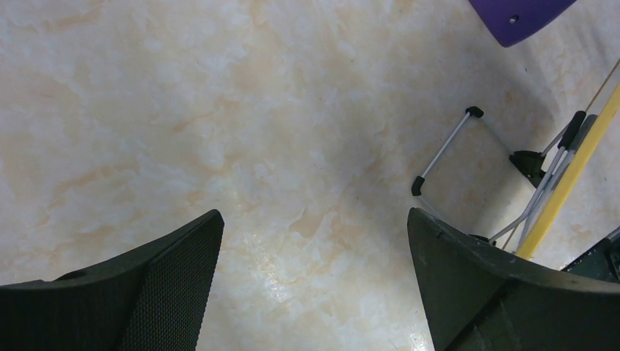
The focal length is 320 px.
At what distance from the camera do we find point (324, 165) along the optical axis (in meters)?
0.365

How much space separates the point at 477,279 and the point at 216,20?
1.141ft

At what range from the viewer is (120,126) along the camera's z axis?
0.302 m

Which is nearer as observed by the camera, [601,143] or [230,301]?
[230,301]

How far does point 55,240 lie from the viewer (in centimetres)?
28.3

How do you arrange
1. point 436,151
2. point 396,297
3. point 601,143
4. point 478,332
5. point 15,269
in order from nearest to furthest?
point 478,332
point 15,269
point 396,297
point 436,151
point 601,143

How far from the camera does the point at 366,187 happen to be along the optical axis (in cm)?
38.1

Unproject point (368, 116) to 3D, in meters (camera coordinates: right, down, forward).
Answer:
(0.064, -0.072, 0.385)

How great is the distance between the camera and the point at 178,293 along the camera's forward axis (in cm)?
10.1

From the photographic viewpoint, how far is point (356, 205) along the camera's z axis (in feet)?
1.235

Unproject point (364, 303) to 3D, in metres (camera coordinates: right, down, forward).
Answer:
(0.059, 0.152, 0.375)

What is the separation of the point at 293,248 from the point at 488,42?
1.304ft

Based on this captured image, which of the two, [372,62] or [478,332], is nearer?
[478,332]

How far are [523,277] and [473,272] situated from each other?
0.014 metres

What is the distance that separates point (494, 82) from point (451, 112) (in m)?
0.092

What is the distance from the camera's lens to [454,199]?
42.1 cm

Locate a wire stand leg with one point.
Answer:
(458, 129)

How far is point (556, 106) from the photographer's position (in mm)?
487
